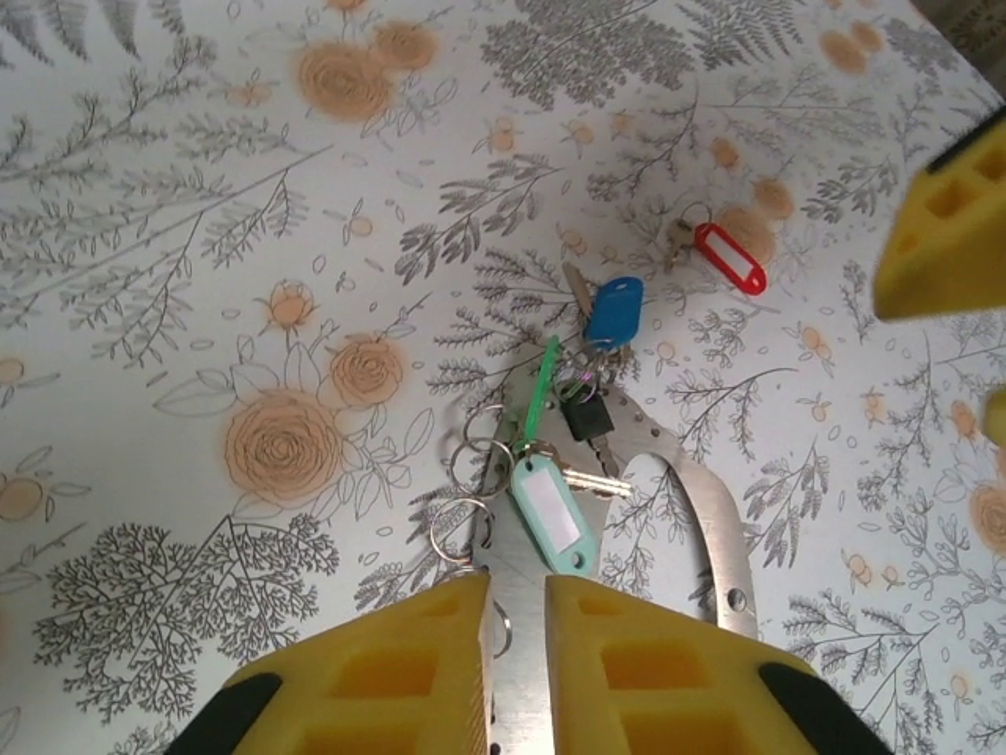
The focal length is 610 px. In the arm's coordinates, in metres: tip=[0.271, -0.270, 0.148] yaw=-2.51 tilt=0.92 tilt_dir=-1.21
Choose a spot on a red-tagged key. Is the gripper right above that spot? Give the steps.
Red-tagged key: pixel (728, 255)
Where the gripper would land: (391, 630)
Offset right in the picture ≈ 0.163 m
Offset up in the picture ≈ 0.182 m
Picture right, in the arm's axes = (cos(yaw), sin(yaw)) = (cos(-2.51), sin(-2.51)) = (-0.807, -0.590)
Picture up, in the arm's axes = (-sin(yaw), cos(yaw)) = (0.590, -0.807)
Move = offset right × picture right + offset up × picture up = 0.163 × (-0.807, -0.590) + 0.182 × (0.590, -0.807) = (-0.024, -0.243) m
New position = tip + move = (0.271, -0.270) + (-0.024, -0.243) = (0.247, -0.513) m
Length of the move = √((-0.024)² + (-0.243)²) = 0.244 m
Lined up (within 0.02 m)? 0.244 ≥ 0.02, so no
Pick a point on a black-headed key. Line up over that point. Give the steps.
Black-headed key: pixel (587, 416)
Where the gripper would land: (391, 630)
Offset right in the picture ≈ 0.075 m
Offset up in the picture ≈ 0.084 m
Picture right, in the arm's axes = (cos(yaw), sin(yaw)) = (cos(-2.51), sin(-2.51)) = (-0.807, -0.590)
Picture up, in the arm's axes = (-sin(yaw), cos(yaw)) = (0.590, -0.807)
Move = offset right × picture right + offset up × picture up = 0.075 × (-0.807, -0.590) + 0.084 × (0.590, -0.807) = (-0.011, -0.112) m
New position = tip + move = (0.271, -0.270) + (-0.011, -0.112) = (0.260, -0.382) m
Length of the move = √((-0.011)² + (-0.112)²) = 0.113 m
Lined up before the move (within 0.02 m)? 0.113 ≥ 0.02, so no
